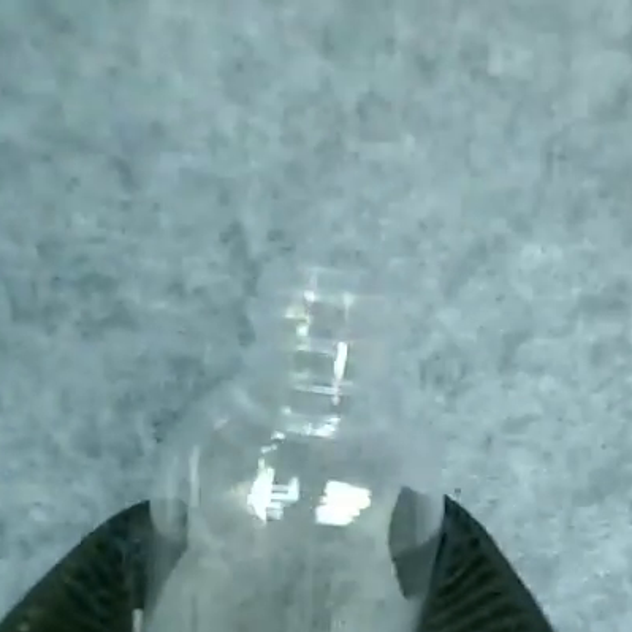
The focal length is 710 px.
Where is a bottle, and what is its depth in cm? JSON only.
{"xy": [295, 531], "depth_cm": 11.7}
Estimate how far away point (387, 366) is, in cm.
11.8
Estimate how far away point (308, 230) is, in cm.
11.5
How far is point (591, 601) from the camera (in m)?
0.138
